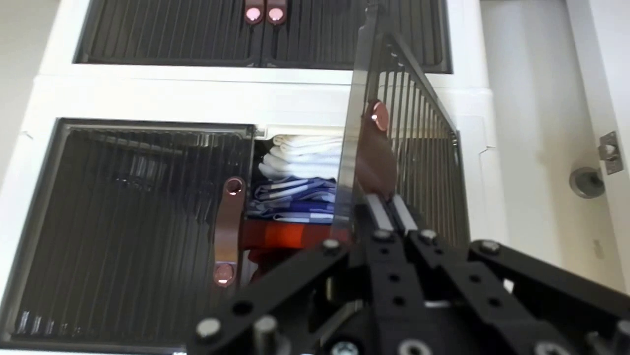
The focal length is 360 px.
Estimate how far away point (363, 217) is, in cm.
15.3
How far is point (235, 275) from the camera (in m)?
0.298
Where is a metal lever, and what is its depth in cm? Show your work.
Pixel: (233, 198)
Endpoints: (222, 286), (233, 177)
Size in the image = sqrt((233 - 222)^2 + (286 - 177)^2) = 110 px
True size: about 9.3 cm
Distance from the camera = focal length * true size / size in the image = 360 * 9.3 / 110 = 30.4 cm
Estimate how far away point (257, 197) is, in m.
0.385
